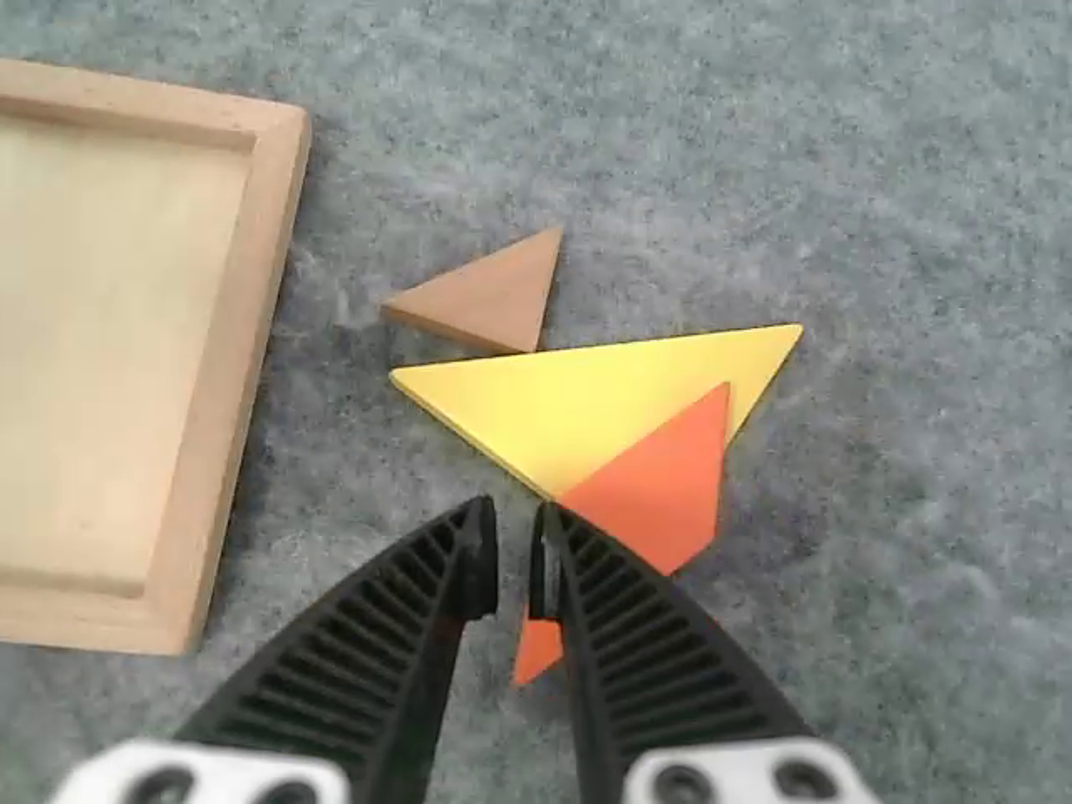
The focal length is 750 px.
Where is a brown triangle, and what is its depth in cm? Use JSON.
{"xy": [488, 302], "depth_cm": 16.7}
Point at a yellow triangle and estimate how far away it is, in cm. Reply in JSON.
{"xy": [578, 402], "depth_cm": 16.4}
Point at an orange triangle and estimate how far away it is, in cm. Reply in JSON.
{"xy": [662, 488], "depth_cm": 15.4}
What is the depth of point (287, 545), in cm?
15.5
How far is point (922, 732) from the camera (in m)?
0.161
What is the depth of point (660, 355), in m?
0.170
